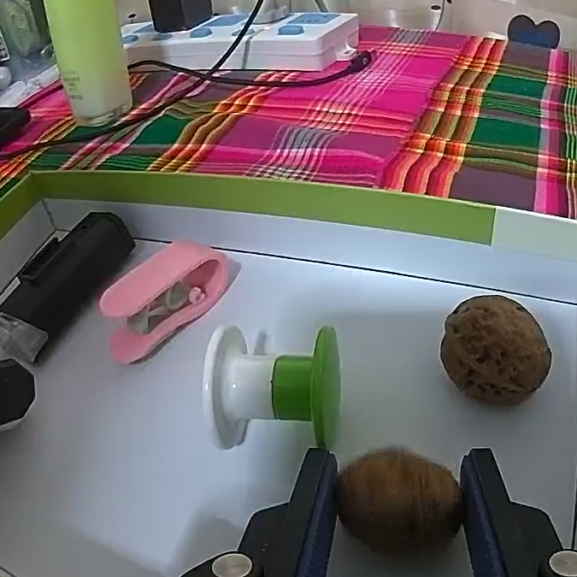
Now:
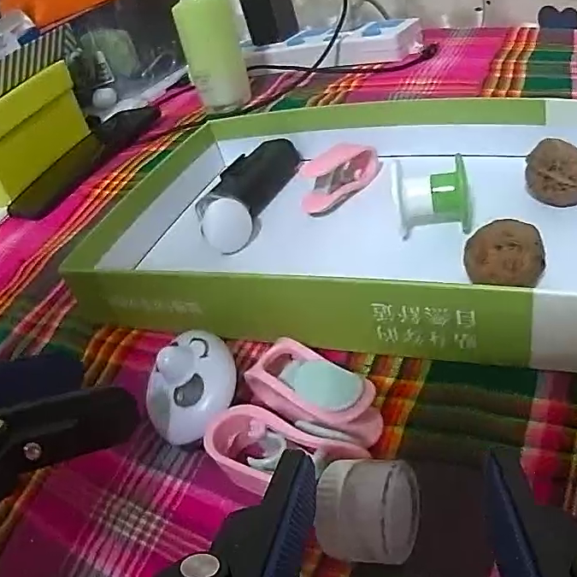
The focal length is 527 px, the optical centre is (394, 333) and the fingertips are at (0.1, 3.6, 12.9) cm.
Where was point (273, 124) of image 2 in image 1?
[108, 186]
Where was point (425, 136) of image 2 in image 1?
[306, 234]
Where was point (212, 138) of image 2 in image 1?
[39, 192]
